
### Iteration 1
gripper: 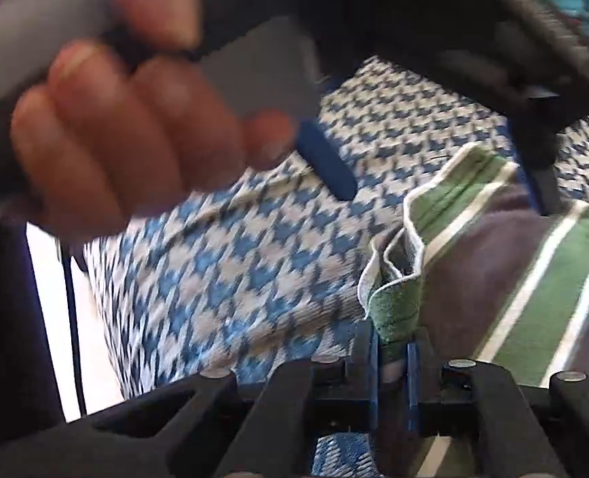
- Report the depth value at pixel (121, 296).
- around 26.0 cm

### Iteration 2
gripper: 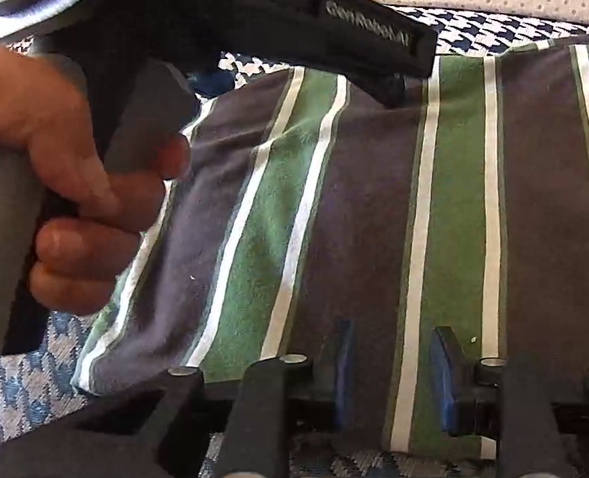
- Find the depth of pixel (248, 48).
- around 16.6 cm
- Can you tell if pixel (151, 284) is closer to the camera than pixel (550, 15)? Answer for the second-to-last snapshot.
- no
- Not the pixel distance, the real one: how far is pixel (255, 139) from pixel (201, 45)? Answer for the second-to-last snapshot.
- around 2.9 cm
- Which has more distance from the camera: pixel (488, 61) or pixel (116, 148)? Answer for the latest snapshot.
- pixel (488, 61)
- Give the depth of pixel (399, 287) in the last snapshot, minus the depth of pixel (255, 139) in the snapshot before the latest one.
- 5.0 cm
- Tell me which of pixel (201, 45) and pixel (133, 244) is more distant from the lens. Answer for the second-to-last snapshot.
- pixel (133, 244)
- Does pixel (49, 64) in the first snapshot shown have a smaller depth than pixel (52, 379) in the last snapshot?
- yes
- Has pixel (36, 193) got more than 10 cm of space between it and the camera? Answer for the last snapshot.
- yes
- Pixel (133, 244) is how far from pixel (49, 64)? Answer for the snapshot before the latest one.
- around 18.9 cm
